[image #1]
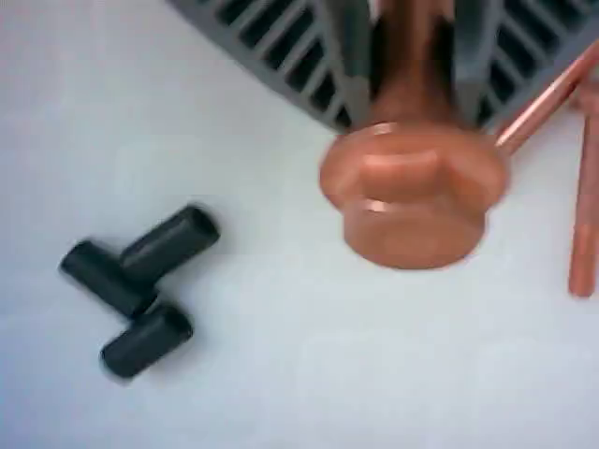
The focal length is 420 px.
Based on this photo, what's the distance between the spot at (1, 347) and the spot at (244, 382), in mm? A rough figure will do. 161 millimetres
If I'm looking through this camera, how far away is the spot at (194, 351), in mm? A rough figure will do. 290 millimetres
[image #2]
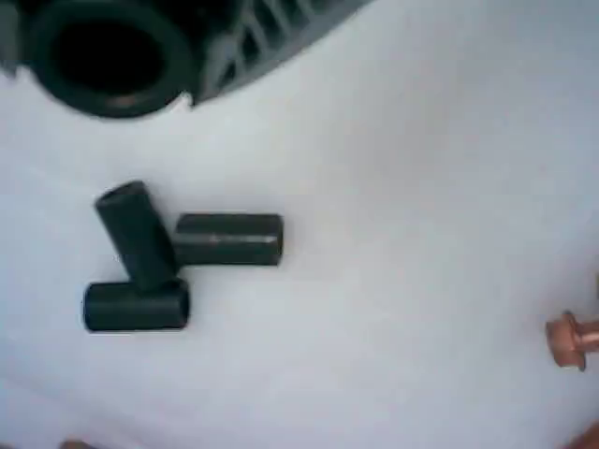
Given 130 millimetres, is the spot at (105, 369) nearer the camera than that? no
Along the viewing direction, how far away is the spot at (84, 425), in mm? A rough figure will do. 239 millimetres
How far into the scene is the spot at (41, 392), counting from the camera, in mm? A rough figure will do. 243 millimetres
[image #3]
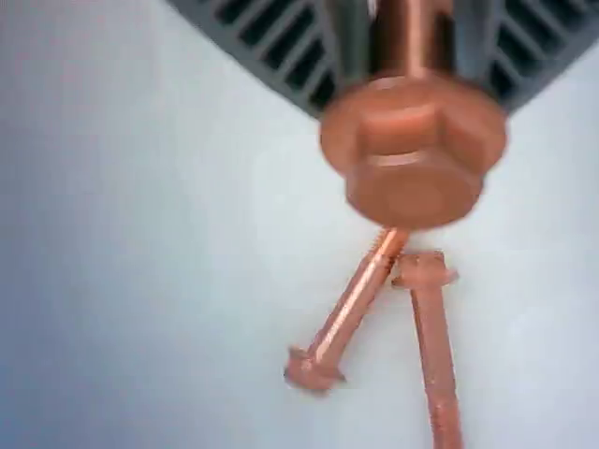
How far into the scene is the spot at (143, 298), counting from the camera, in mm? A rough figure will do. 311 millimetres
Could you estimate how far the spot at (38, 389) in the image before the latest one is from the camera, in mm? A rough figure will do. 244 millimetres
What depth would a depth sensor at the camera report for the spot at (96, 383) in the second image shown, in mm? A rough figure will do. 253 millimetres
